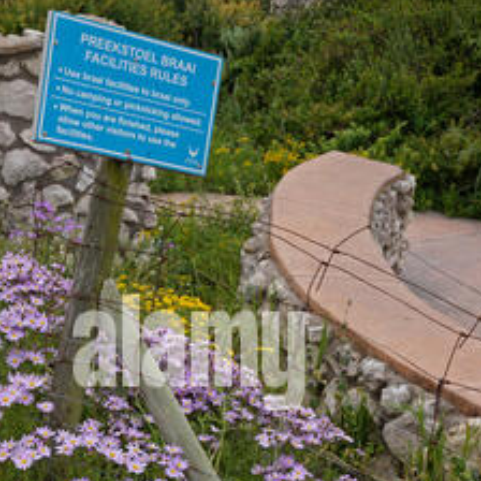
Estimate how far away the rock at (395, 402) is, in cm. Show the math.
Opposite edges: (395, 383), (395, 416)
Physical size ≈ 15.6 cm
Size in the image = 416 - 383 = 33 px
Focal length ≈ 960 px
Distance from the camera = focal length × physical size / size in the image = 960 × 15.6 / 33 = 453.8 cm
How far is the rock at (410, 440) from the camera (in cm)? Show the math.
Opposite edges: (407, 410), (407, 463)
Physical size ≈ 24.6 cm
Size in the image = 463 - 410 = 53 px
Distance from the camera = focal length × physical size / size in the image = 960 × 24.6 / 53 = 445.6 cm
